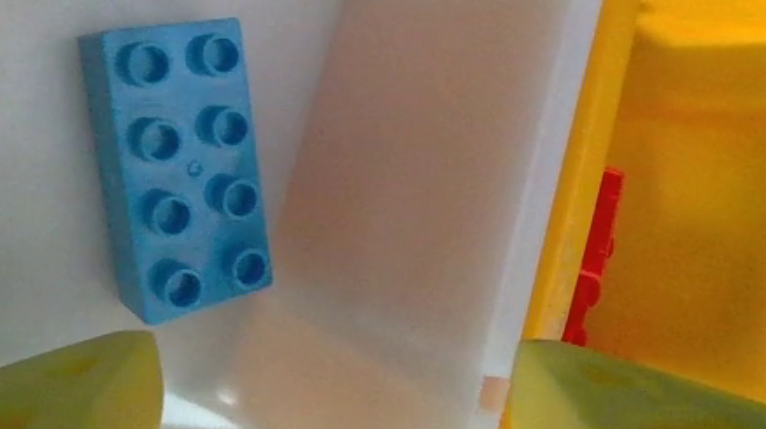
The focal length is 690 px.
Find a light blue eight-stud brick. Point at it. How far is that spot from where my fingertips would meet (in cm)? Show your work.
Where the fingertips would meet: at (335, 372), depth ≈ 9.3 cm
Light blue eight-stud brick: at (177, 167), depth ≈ 14.6 cm
Forward = object depth − fingertip depth = 14.6 − 9.3 = 5.3 cm
Right of the fingertips ≈ -3.3 cm
Down from the fingertips ≈ -2.4 cm
Straight-line distance = √(forward² + right² + down²) = √(5.3² + (-3.3)² + (-2.4)²) = 6.7 cm
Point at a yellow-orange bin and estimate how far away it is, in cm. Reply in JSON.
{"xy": [695, 140], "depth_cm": 22.5}
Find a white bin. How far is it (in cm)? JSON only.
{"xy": [449, 123], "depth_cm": 14.5}
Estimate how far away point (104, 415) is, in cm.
7.3
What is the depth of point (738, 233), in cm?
20.7
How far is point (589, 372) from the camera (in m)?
0.078
